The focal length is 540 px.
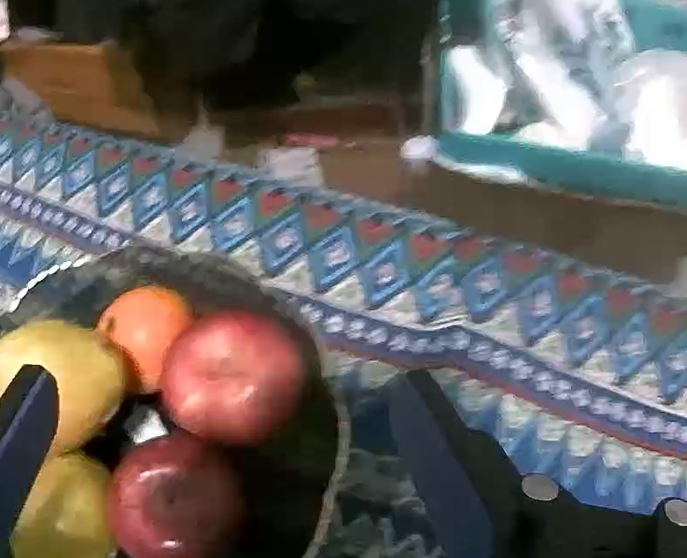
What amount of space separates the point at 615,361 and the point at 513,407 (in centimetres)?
7.7

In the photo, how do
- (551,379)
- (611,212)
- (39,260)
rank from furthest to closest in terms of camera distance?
(611,212) > (39,260) > (551,379)

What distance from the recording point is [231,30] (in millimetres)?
500

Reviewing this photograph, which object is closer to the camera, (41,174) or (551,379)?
(551,379)

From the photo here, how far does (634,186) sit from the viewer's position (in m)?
0.42

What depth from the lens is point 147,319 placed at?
280 millimetres

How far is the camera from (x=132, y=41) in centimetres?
69.9

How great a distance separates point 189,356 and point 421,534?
0.15m

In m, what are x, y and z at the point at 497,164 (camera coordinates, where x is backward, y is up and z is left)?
(-0.440, 0.093, -0.134)

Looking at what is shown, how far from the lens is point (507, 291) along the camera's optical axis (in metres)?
0.31

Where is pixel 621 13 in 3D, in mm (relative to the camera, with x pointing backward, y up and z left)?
(-494, 280, -330)

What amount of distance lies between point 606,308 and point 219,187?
27.3cm

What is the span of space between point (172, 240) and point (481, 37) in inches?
14.62

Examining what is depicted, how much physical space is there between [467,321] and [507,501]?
0.721ft

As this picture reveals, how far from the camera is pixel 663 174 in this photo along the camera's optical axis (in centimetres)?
40.3

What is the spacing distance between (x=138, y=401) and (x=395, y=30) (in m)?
0.46

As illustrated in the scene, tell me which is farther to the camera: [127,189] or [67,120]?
[67,120]

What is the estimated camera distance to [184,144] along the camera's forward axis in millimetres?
898

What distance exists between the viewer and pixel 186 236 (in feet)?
1.18

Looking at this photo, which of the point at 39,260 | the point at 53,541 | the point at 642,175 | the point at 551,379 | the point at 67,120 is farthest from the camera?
the point at 67,120

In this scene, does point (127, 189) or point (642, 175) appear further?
point (642, 175)

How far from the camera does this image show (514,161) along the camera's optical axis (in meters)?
0.43

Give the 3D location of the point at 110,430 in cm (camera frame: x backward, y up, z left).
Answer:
(-30.0, -9.6, 13.9)
